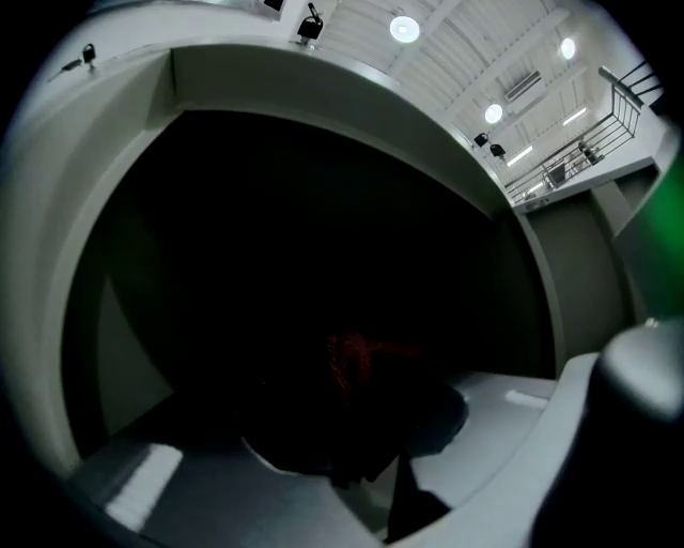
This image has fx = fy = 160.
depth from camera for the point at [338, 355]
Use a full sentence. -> The range from the camera to the point at [338, 355] is 0.09 m.
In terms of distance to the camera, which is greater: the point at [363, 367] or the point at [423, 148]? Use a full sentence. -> Of the point at [363, 367] and the point at [423, 148], the camera is farther from the point at [363, 367].
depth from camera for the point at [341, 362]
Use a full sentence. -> In camera coordinates, the point at [341, 362] has a depth of 0.09 m.
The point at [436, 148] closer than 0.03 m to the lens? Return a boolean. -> False
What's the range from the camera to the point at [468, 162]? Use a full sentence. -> From the viewpoint of this photo, the point at [468, 162] is 0.07 m away.
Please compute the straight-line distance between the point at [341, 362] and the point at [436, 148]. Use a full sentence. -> The straight-line distance between the point at [341, 362] and the point at [436, 148] is 0.13 m.
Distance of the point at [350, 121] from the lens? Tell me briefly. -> The point at [350, 121] is at a depth of 0.05 m.
